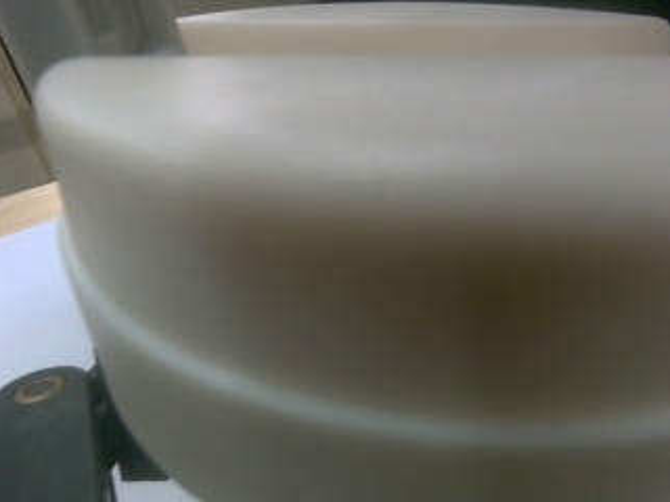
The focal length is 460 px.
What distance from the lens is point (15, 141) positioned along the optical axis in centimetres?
118.8

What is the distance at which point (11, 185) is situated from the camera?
1.221 m

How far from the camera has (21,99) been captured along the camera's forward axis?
3.821ft

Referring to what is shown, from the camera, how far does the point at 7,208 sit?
1.019 ft

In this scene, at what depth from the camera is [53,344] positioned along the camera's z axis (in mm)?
179

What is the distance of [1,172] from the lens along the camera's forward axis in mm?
1192
